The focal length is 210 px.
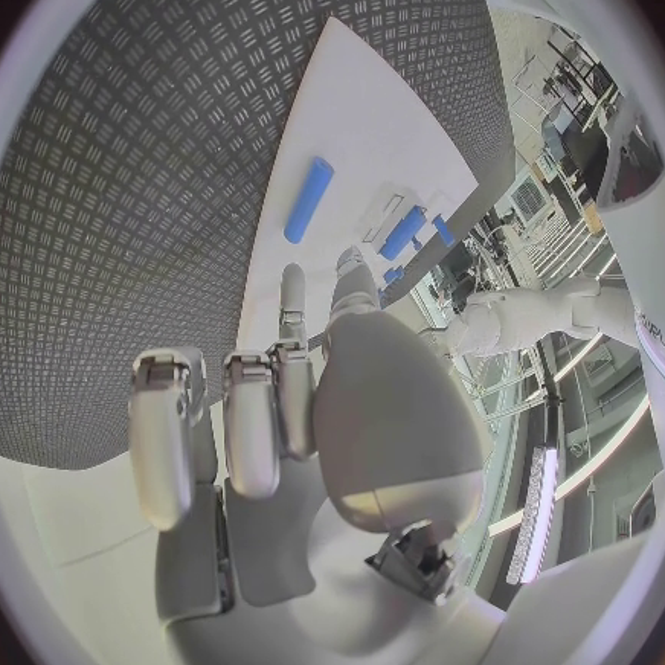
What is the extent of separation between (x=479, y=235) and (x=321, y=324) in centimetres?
76.2

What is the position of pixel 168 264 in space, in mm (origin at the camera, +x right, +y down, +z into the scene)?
(-109, -36, 108)

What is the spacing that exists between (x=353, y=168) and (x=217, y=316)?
0.166 metres

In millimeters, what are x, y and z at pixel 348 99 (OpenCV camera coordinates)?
(10, -108, 89)

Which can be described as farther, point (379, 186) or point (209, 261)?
point (379, 186)

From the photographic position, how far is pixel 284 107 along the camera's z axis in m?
0.079

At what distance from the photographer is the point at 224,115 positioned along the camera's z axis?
2.60 inches

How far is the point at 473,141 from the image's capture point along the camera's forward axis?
17.9 centimetres

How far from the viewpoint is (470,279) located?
1571 mm

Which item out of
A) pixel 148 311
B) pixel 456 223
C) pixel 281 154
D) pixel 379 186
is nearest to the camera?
pixel 281 154

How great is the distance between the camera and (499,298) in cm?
34.7

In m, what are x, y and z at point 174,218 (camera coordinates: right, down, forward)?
(-0.090, -0.052, 0.089)

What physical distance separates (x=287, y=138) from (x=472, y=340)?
1.380 feet

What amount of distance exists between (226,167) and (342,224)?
0.120m

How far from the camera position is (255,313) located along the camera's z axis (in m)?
0.226

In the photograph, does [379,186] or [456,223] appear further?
[456,223]

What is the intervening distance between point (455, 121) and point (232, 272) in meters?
0.241

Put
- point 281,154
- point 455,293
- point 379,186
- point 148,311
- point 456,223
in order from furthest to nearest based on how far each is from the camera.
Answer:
1. point 455,293
2. point 456,223
3. point 379,186
4. point 148,311
5. point 281,154

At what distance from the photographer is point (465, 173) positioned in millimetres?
235

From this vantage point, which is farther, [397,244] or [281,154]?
[397,244]

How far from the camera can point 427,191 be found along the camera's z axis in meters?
0.218

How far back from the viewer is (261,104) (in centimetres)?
7.2

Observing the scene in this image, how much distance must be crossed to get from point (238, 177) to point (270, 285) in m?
0.110
